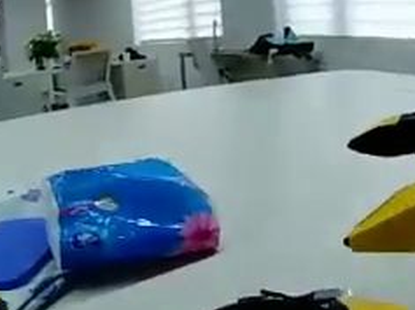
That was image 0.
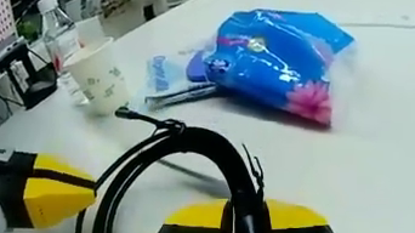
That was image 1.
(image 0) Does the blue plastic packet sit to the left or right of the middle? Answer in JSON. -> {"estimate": "left"}
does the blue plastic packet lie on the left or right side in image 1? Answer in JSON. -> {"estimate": "right"}
